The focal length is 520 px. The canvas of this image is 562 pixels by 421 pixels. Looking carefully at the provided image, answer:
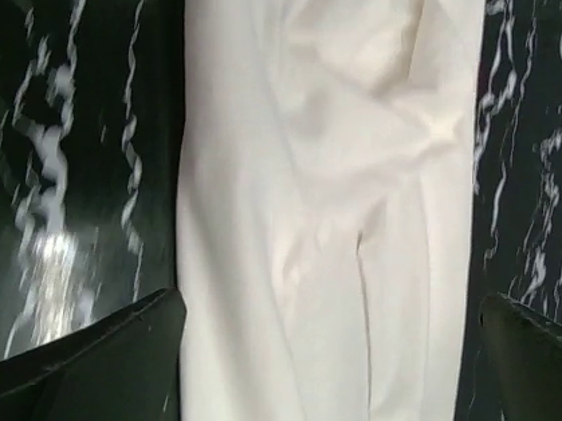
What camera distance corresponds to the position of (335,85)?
329 millimetres

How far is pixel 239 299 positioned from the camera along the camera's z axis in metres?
0.304

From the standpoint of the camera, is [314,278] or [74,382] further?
[314,278]

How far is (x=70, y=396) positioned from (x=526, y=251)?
0.477 metres

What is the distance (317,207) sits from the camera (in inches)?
12.88

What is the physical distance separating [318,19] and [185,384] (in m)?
0.228

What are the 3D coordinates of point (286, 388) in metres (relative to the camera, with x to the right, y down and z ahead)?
(0.003, 0.112, 0.325)

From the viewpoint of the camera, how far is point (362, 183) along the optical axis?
0.348m

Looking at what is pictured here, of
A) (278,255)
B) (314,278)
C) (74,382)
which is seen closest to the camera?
(74,382)

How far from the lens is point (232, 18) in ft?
0.905

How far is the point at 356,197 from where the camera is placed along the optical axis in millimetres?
344

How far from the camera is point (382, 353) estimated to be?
389 millimetres

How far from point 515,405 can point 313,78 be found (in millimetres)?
243

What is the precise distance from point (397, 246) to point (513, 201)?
15.1cm

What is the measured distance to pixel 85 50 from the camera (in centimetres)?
25.4

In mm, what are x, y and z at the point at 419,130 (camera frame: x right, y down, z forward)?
(100, -57, 371)

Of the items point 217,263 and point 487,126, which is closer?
point 217,263

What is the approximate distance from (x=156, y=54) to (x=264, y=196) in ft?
0.298

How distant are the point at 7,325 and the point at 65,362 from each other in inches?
7.27

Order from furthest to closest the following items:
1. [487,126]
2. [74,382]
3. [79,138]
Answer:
[487,126] > [79,138] > [74,382]

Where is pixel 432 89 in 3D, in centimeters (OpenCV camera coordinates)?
(11.0, -8.8, 37.4)

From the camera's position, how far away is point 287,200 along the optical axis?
31.2 cm

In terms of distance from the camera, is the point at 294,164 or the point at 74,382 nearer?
the point at 74,382
